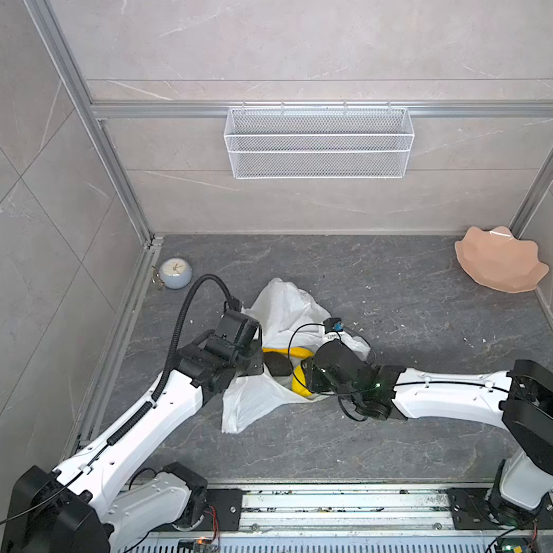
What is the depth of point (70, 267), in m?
0.902
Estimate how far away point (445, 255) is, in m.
1.175
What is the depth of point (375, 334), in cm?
100.5
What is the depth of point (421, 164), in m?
1.076
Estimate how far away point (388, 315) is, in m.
1.042
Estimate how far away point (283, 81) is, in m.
0.894
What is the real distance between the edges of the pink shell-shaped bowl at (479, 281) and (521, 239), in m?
0.194
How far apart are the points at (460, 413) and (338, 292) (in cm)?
58.3
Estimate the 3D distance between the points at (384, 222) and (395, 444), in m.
0.670
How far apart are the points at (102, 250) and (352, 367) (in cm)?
75.0
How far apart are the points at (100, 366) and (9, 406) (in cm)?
28.4
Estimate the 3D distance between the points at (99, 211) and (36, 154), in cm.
26.8
